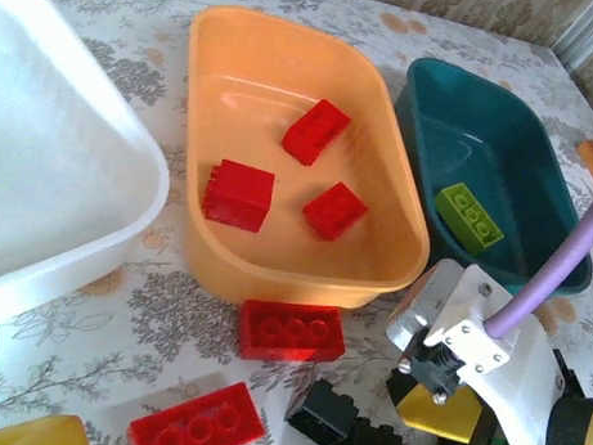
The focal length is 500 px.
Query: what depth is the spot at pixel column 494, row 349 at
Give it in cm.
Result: ~17.3 cm.
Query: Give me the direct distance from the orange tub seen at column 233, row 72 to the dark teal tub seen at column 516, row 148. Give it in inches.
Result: ~11.8 in.
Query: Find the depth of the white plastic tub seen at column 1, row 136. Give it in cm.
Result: ~33.3 cm.
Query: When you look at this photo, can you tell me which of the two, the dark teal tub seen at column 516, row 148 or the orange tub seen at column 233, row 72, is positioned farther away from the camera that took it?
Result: The dark teal tub.
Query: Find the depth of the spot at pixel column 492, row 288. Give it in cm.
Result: ~19.7 cm.
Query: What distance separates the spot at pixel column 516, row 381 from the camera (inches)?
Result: ~7.1 in.
